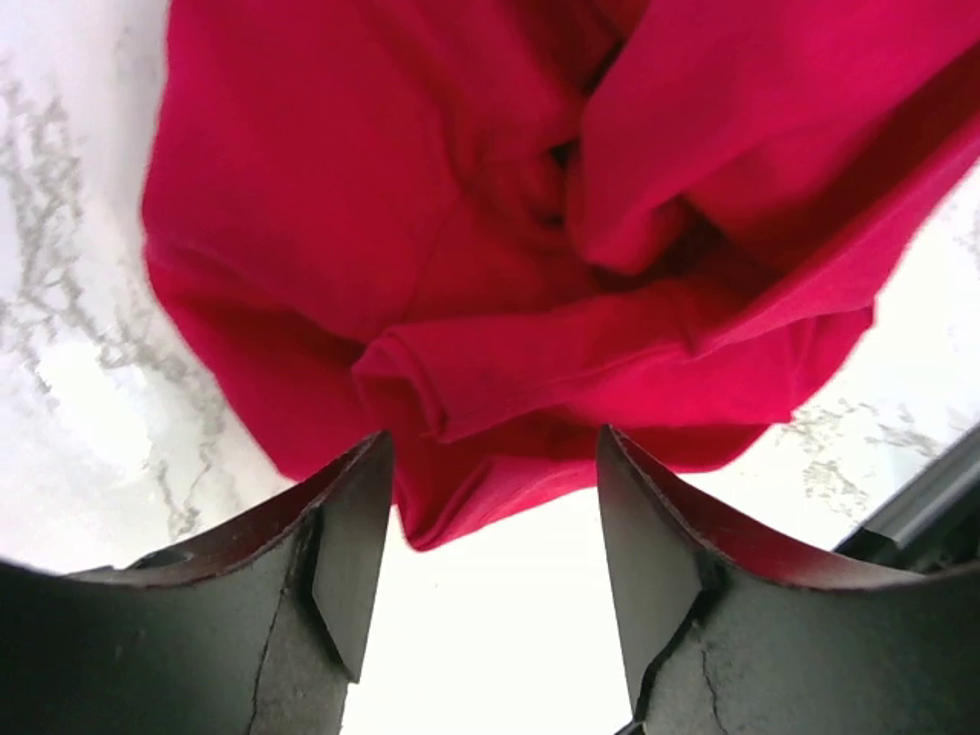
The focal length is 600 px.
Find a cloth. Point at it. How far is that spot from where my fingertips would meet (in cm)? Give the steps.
Where the fingertips would meet: pixel (492, 444), depth ≈ 14.9 cm
Cloth: pixel (487, 230), depth ≈ 17.9 cm
Forward = object depth - fingertip depth = 17.9 - 14.9 = 3.0 cm
Right of the fingertips ≈ -0.2 cm
Down from the fingertips ≈ -6.0 cm
Distance = √(forward² + right² + down²) = √(3.0² + (-0.2)² + (-6.0)²) = 6.7 cm
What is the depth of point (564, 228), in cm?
18.5
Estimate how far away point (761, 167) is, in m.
0.13
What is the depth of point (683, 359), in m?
0.17
